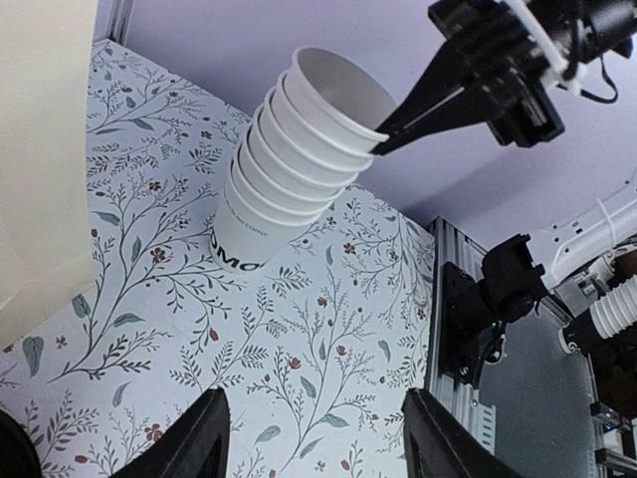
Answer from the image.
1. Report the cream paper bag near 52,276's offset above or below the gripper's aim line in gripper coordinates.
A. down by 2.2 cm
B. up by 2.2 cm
A
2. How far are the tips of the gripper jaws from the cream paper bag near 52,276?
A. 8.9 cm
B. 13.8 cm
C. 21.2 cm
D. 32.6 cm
C
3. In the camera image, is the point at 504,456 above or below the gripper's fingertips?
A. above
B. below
B
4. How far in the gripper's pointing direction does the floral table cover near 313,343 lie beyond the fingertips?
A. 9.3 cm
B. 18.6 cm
B
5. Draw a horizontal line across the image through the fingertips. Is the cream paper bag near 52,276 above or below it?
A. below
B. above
B
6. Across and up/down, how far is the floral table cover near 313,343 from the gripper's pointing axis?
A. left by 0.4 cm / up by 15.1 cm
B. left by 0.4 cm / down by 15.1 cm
B
